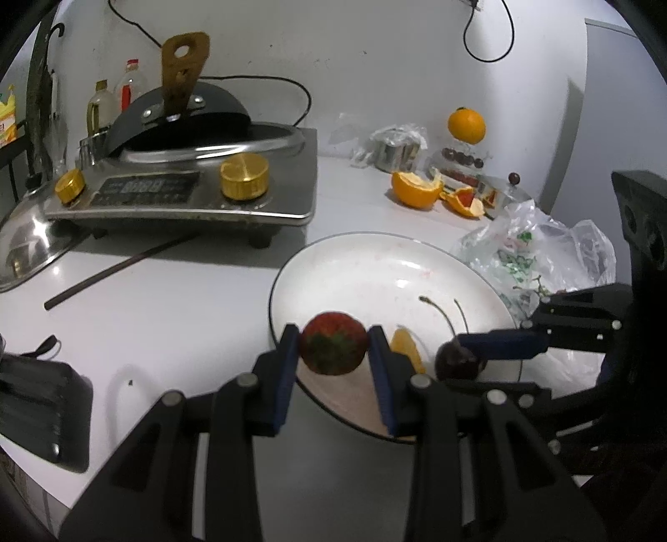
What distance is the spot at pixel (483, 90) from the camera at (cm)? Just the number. 52.3
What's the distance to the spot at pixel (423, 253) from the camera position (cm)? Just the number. 23.3
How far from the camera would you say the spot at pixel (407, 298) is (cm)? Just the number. 21.0
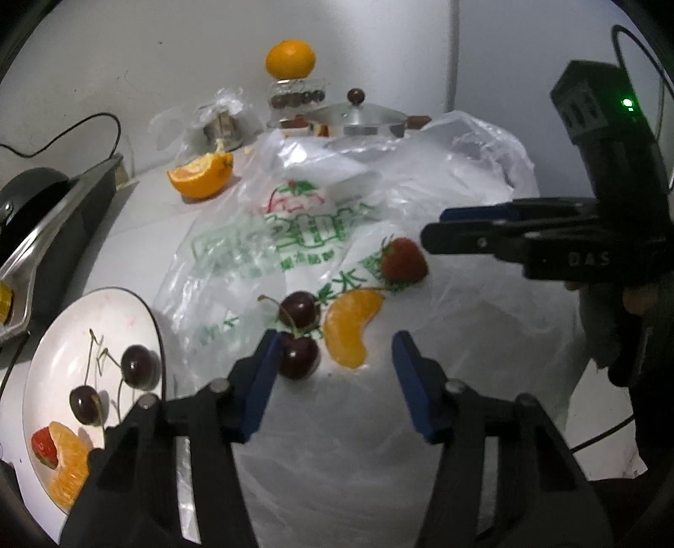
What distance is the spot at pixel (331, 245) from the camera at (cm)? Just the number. 22.6
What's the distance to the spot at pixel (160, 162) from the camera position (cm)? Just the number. 46.5
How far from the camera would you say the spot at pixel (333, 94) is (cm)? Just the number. 55.7
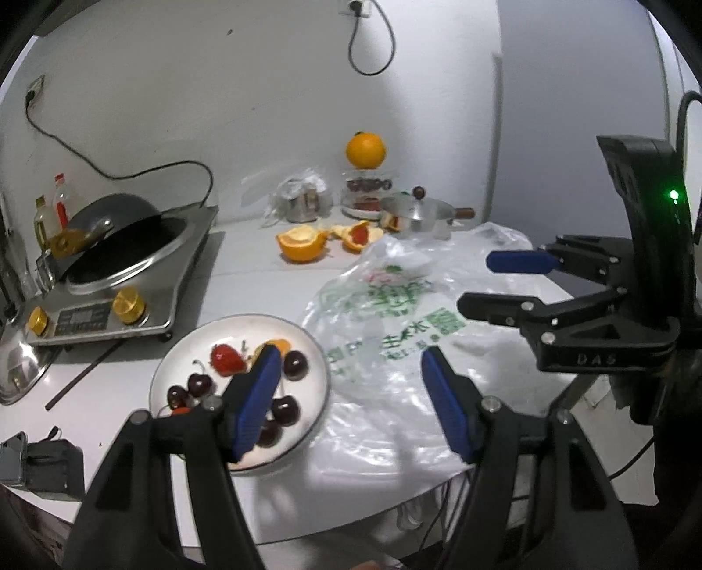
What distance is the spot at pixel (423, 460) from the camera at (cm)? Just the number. 18.6
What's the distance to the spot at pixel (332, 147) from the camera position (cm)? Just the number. 66.7
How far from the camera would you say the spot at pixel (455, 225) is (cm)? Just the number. 64.7
